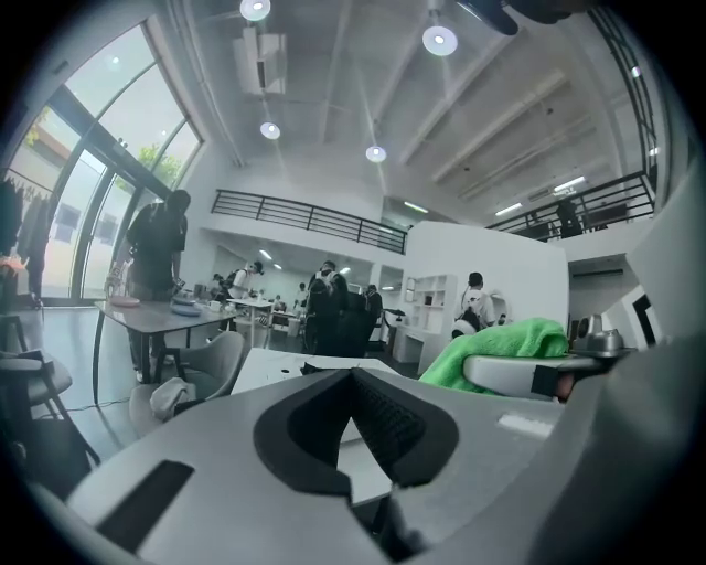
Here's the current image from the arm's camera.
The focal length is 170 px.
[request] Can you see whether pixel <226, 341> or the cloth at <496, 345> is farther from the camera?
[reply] Pixel <226, 341>.
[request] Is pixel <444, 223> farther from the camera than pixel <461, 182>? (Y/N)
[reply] N.
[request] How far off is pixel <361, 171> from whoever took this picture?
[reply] Its depth is about 4.93 m.
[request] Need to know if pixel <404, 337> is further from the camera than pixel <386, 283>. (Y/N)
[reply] N.
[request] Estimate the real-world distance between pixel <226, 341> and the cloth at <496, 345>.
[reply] Estimated: 1.01 m.
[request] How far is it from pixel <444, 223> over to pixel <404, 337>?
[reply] Around 2.73 m.
